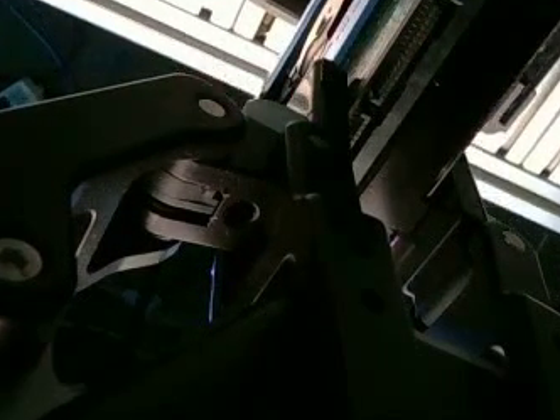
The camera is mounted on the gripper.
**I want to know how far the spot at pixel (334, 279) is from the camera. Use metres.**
0.087

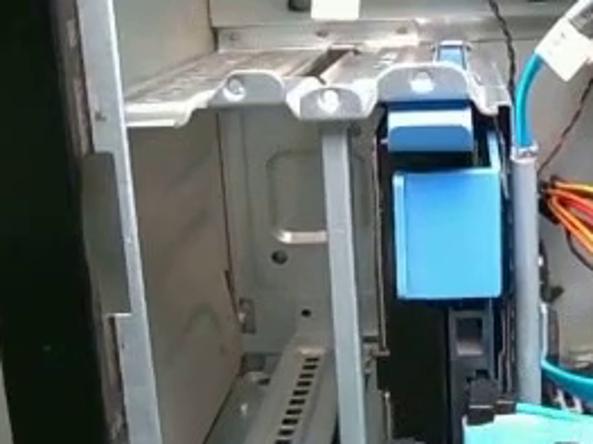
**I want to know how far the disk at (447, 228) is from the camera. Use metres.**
0.176

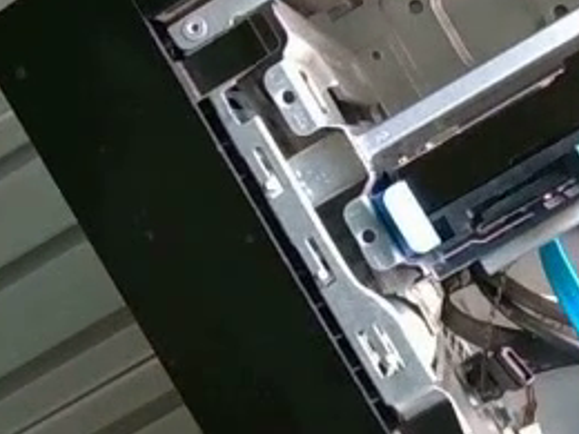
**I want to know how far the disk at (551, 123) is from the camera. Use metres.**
0.193

